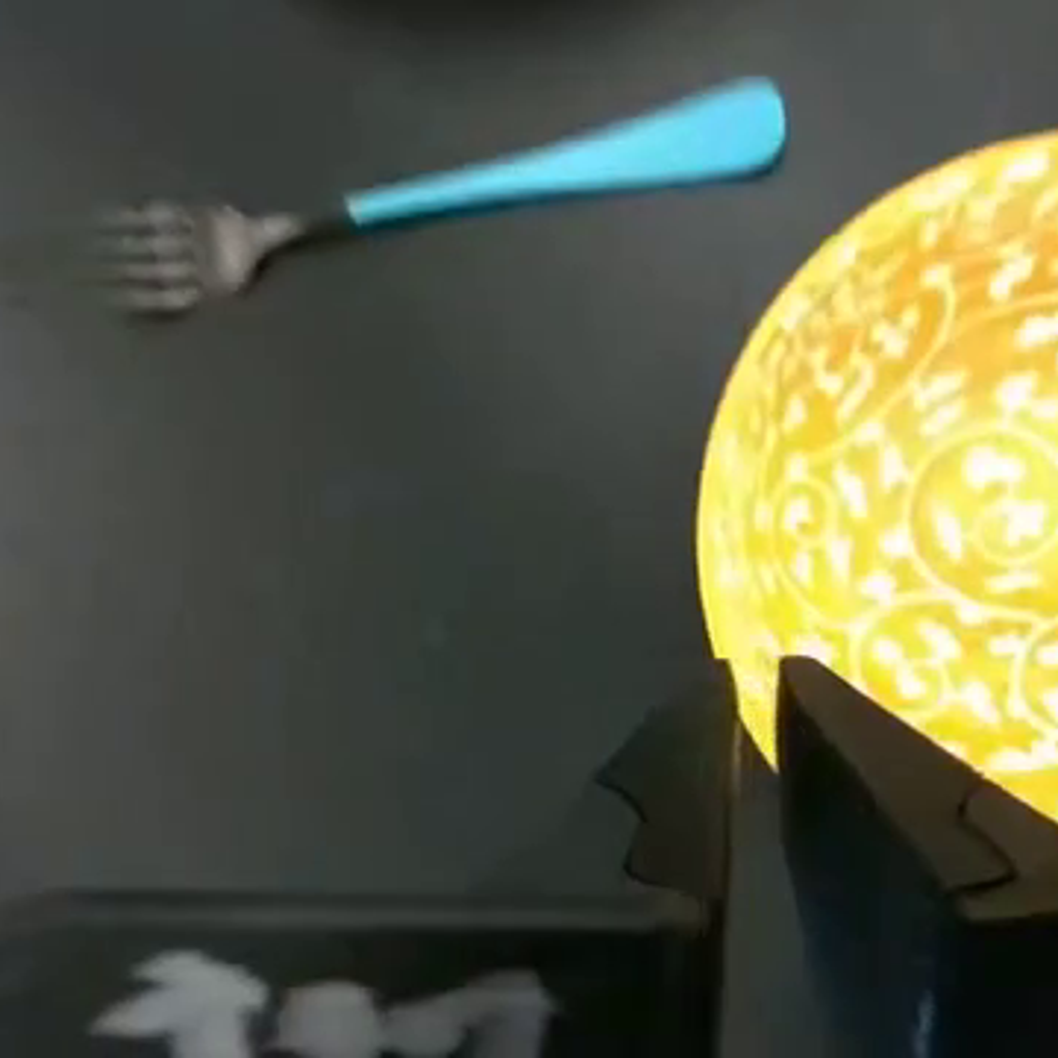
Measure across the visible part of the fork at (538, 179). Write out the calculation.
True size ≈ 16.0 cm
Edges: (109, 269), (782, 129)
Apparent size = √((782 − 109)² + (269 − 129)²) = 687 px
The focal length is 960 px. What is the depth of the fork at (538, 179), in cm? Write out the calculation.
Depth = focal length × true size ÷ apparent size = 960 × 16.0 ÷ 687 = 22.4 cm
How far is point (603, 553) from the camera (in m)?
0.21
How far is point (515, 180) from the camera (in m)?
0.21
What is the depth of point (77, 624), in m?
0.23
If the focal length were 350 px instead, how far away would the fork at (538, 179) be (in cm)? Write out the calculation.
Depth = focal length × true size ÷ apparent size = 350 × 16.0 ÷ 687 = 8.2 cm
